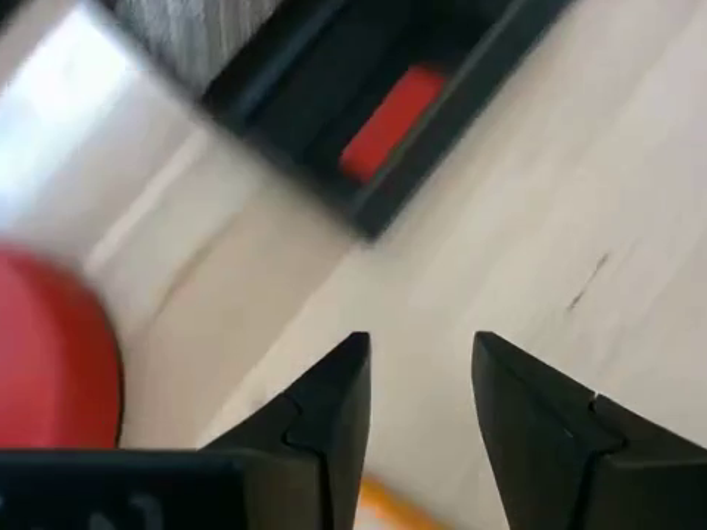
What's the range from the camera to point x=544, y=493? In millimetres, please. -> 68 mm
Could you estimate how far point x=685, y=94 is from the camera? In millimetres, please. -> 167 mm
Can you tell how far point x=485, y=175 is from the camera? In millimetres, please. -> 179 mm
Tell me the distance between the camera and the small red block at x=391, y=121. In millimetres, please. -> 182 mm
